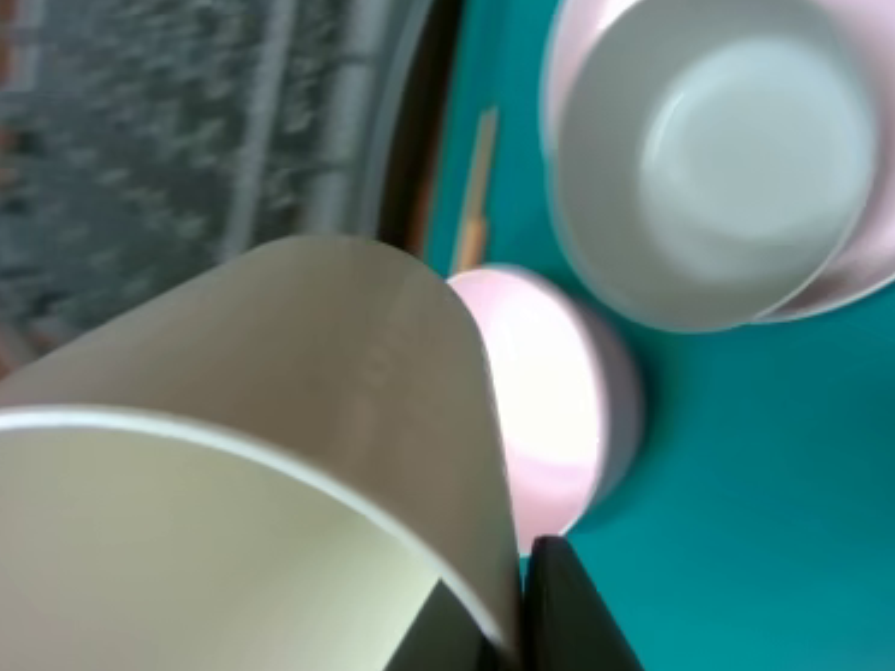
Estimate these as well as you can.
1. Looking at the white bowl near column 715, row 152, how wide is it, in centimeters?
roughly 12.3 cm
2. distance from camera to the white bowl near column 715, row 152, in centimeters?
roughly 30.4 cm
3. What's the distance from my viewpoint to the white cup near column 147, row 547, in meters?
roughly 0.116 m
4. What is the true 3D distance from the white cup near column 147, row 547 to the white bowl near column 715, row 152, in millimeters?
roughly 248 mm
